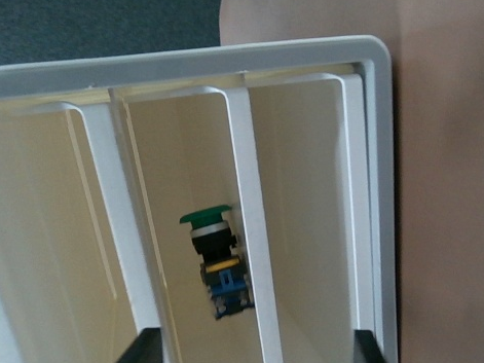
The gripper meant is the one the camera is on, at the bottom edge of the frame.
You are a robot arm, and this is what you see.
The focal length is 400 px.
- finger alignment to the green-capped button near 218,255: Left 3.5 cm, then up 1.7 cm.
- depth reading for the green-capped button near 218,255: 28.4 cm.
